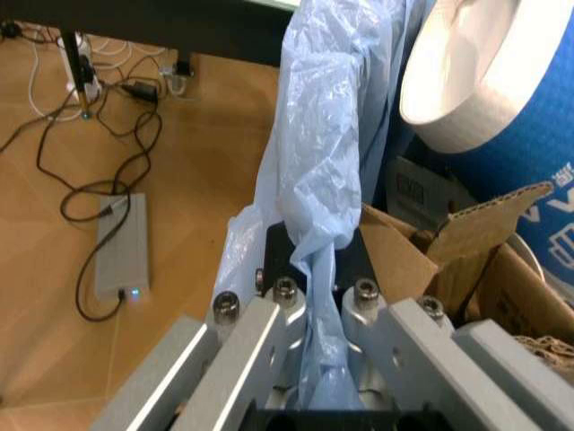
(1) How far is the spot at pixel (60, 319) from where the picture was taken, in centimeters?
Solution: Around 79.2 centimeters.
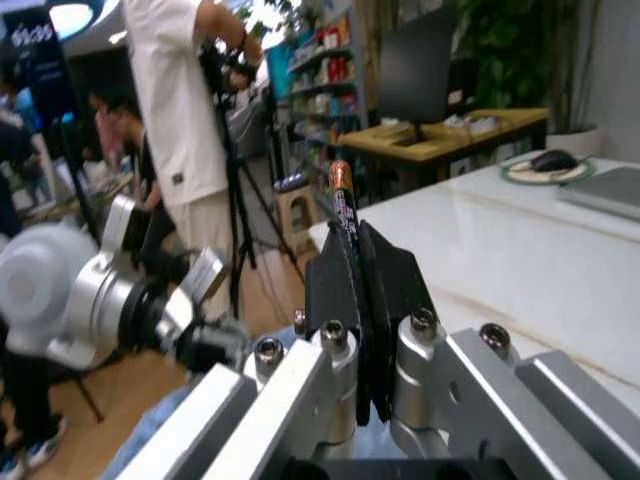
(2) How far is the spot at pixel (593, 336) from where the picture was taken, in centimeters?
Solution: Around 39.5 centimeters.
